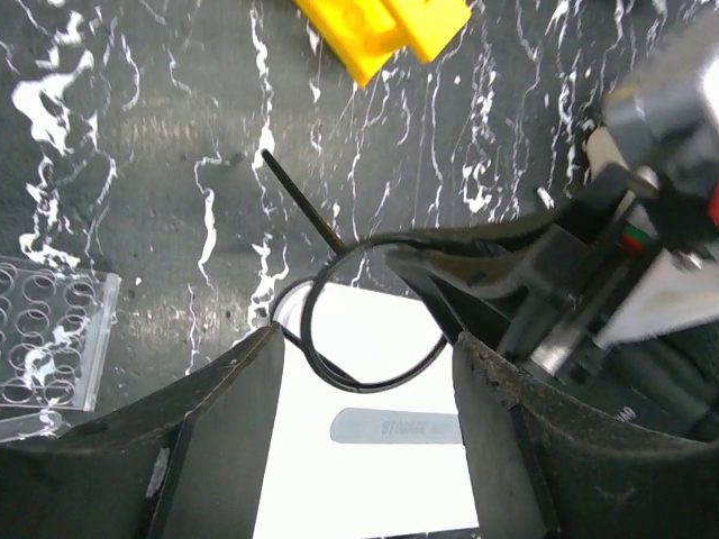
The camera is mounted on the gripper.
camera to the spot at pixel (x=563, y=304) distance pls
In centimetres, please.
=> ~13.8 cm
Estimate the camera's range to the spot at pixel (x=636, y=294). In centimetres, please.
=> ~12.8 cm
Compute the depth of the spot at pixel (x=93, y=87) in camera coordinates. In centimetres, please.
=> ~27.9 cm
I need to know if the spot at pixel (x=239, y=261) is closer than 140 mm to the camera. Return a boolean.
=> False
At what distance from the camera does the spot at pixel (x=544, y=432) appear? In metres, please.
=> ~0.070 m
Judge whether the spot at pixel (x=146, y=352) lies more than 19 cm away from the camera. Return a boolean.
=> True
